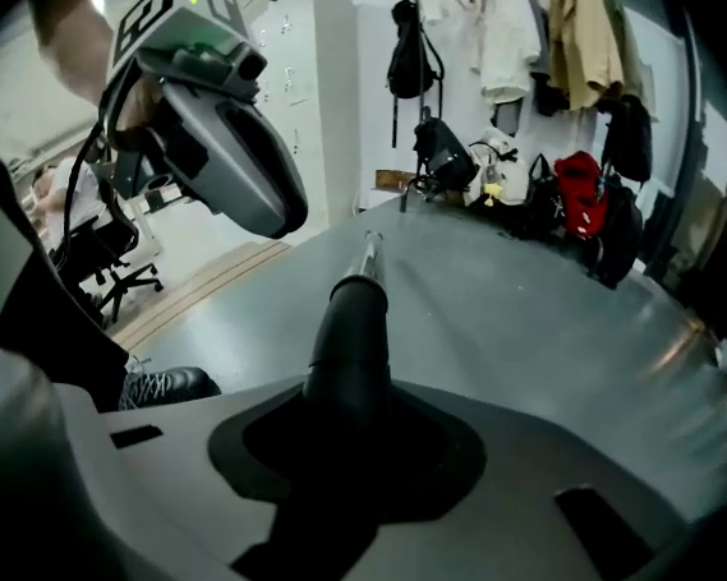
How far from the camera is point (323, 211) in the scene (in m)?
1.366

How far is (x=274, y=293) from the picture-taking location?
1.696 ft

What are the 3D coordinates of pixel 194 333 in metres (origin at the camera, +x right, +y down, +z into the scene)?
(-0.435, 0.117, 0.396)

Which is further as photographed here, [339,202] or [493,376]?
[339,202]

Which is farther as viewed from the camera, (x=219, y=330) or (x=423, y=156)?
(x=423, y=156)

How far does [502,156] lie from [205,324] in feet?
4.320

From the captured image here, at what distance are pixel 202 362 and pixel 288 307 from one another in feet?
0.808

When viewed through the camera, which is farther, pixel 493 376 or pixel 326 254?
pixel 326 254

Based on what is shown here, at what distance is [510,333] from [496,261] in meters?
0.365

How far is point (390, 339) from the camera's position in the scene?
1.361ft

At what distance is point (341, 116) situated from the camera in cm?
105.5

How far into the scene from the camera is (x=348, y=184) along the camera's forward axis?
4.556ft

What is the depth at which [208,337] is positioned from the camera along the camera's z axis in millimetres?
392

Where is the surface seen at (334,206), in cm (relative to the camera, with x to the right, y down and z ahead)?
(-21.7, -63.6, 137.3)

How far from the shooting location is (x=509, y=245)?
2.555ft

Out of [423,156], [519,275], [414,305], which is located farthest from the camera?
[423,156]

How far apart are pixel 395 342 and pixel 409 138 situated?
1.393 metres

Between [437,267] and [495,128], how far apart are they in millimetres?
796

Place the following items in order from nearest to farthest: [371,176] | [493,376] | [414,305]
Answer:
[493,376] → [414,305] → [371,176]

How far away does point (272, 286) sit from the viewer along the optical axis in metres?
0.537

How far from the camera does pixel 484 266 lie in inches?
25.24

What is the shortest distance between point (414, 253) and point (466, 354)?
1.343ft

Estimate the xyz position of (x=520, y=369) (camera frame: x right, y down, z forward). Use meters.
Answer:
(0.345, 0.174, 0.348)
